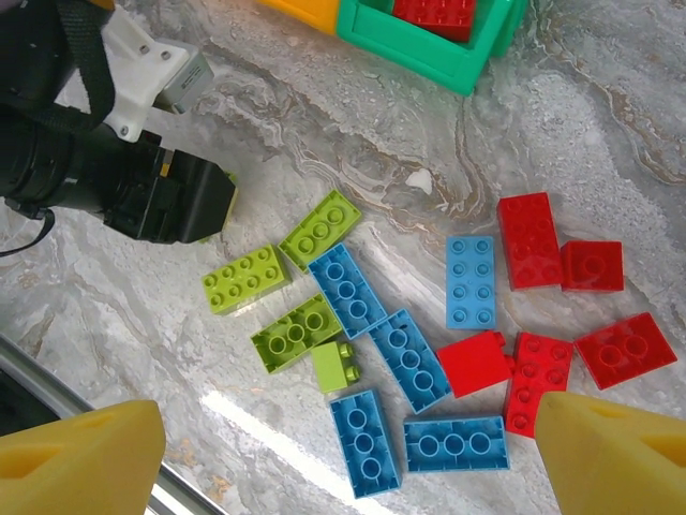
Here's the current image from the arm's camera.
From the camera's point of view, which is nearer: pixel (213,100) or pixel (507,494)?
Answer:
pixel (507,494)
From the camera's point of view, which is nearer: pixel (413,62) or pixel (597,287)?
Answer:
pixel (597,287)
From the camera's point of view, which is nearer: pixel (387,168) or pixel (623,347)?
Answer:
pixel (623,347)
